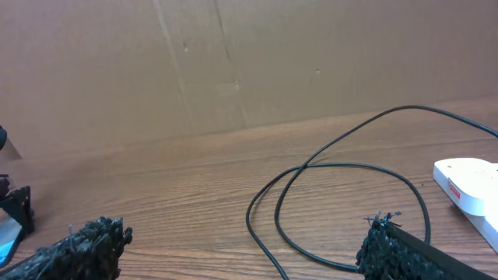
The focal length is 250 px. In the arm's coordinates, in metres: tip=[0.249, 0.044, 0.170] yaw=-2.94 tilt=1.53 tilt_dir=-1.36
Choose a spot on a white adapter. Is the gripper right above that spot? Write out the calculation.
White adapter: pixel (465, 176)
Where the gripper would land: below the image
Error right in the image ≈ 0.224 m
Error up in the image ≈ 0.173 m
Image right, in the arm's axes = (cos(yaw), sin(yaw)) = (cos(-2.94), sin(-2.94)) = (-0.980, -0.200)
Image up, in the arm's axes = (-sin(yaw), cos(yaw)) = (0.200, -0.980)
Move = error right × image right + error up × image up = 0.224 × (-0.980, -0.200) + 0.173 × (0.200, -0.980) = (-0.185, -0.214) m
Target = tip + move = (0.249, 0.044) + (-0.185, -0.214) = (0.064, -0.170) m
Distance to move = √((-0.185)² + (-0.214)²) = 0.283 m
Lined up (within 0.02 m)? 0.283 ≥ 0.02, so no
